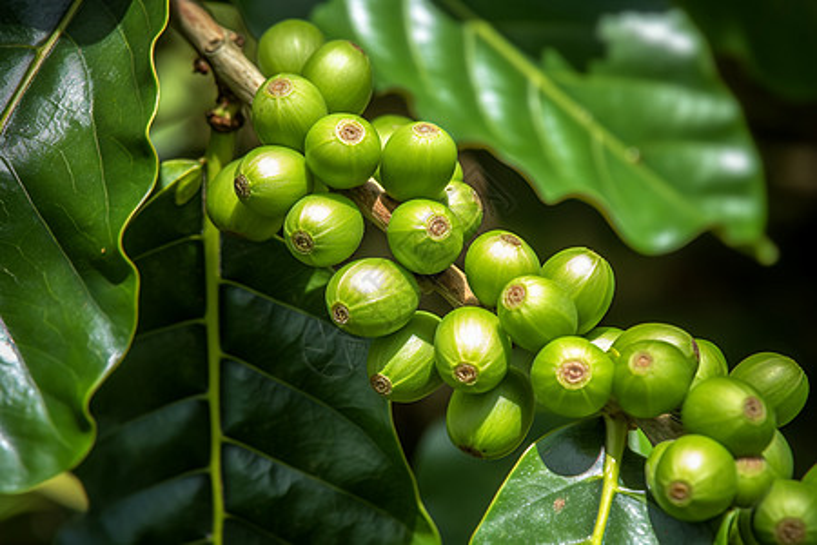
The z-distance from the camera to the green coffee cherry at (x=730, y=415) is 20 centimetres.
